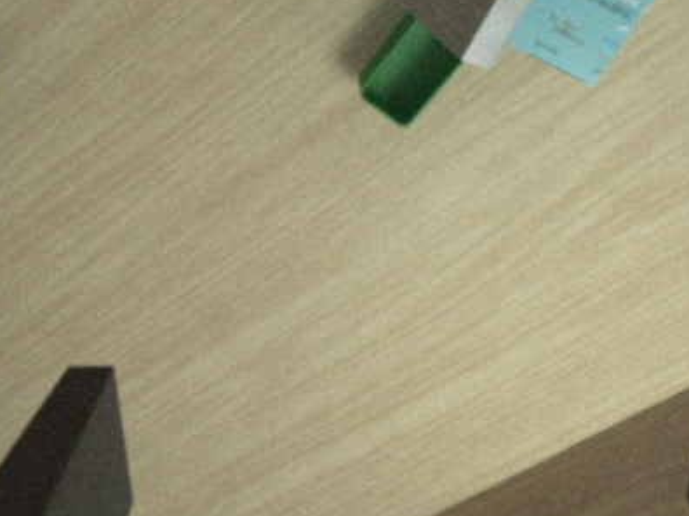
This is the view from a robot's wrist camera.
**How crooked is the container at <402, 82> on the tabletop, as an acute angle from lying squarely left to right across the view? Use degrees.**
52

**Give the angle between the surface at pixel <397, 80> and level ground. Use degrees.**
0

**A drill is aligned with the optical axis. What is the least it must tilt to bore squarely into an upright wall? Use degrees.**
58

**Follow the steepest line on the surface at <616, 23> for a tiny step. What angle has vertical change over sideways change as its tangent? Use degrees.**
0

